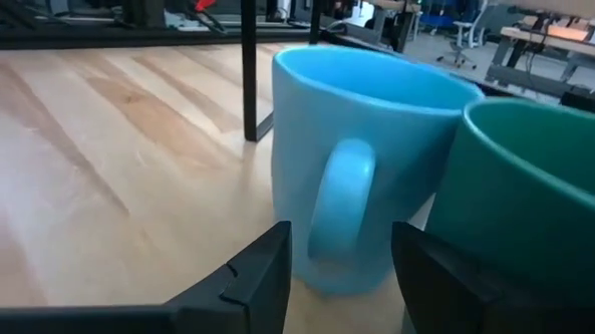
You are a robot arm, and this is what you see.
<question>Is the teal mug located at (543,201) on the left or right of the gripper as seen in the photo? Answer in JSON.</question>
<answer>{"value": "right"}</answer>
